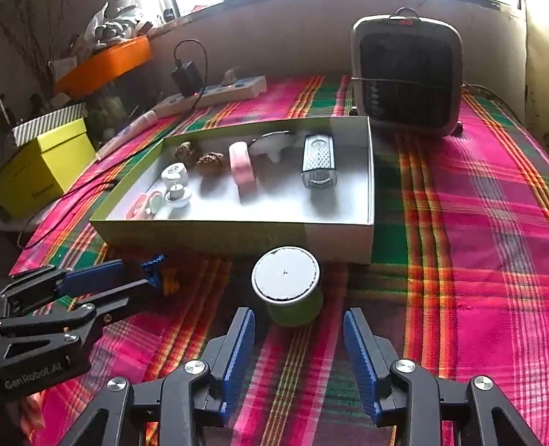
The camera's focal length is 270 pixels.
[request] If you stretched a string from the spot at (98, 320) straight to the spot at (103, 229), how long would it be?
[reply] approx 12.5 centimetres
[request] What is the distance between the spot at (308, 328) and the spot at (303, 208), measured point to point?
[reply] Around 9.6 centimetres, point to point.
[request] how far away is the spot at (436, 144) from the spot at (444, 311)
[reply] It's about 19.4 centimetres.
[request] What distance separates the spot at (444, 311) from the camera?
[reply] It's 12.3 centimetres away.
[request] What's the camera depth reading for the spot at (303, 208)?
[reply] The camera is 20.6 centimetres from the spot at (303, 208).
